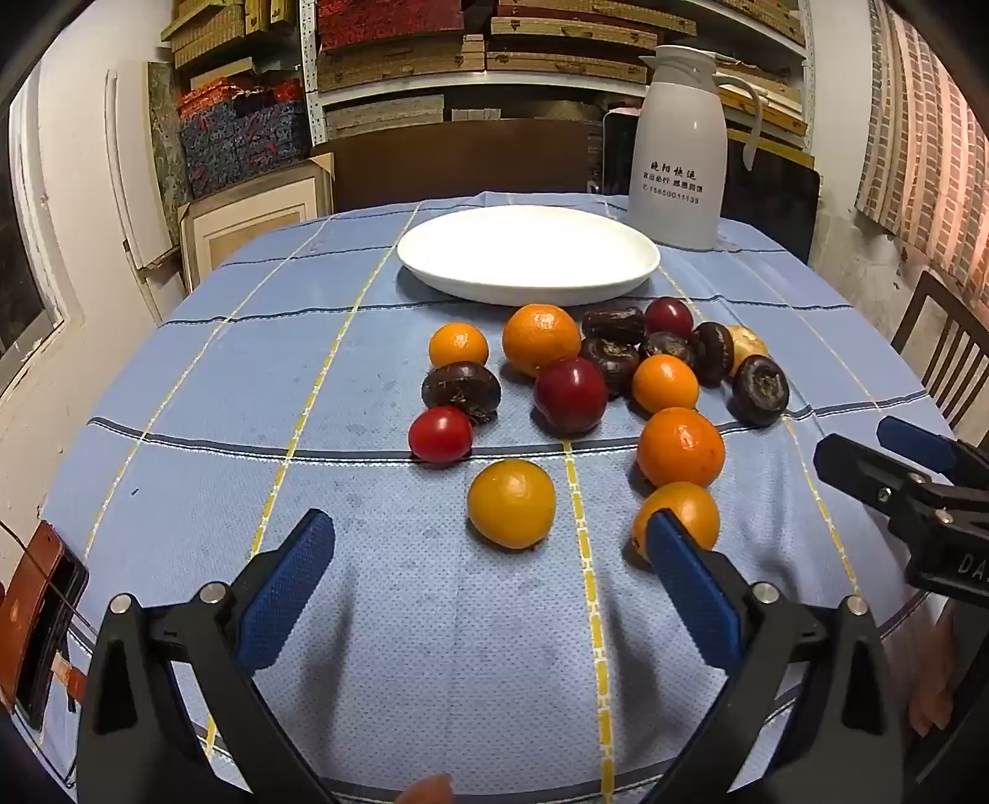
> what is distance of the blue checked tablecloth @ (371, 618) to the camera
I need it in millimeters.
Looks like 134 mm.
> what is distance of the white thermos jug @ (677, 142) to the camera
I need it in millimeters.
Looks like 350 mm.
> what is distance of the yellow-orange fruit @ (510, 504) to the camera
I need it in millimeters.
Looks like 141 mm.
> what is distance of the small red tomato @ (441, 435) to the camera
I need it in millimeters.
Looks like 180 mm.
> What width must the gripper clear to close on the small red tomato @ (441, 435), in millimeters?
Around 32 mm, I'd say.
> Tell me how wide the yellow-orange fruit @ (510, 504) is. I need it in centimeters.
I'd say 3.6 cm.
